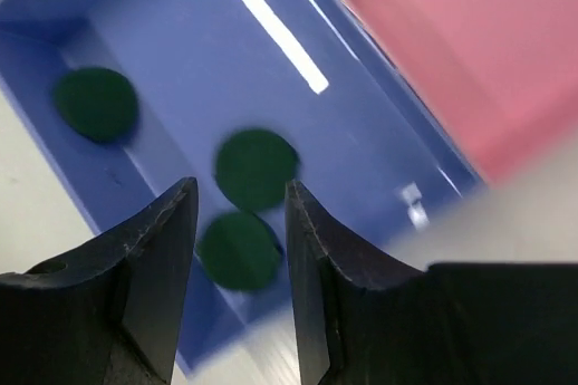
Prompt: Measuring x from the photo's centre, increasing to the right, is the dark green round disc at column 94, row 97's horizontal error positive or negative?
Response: Negative.

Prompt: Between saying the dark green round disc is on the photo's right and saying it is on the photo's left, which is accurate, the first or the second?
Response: The second.

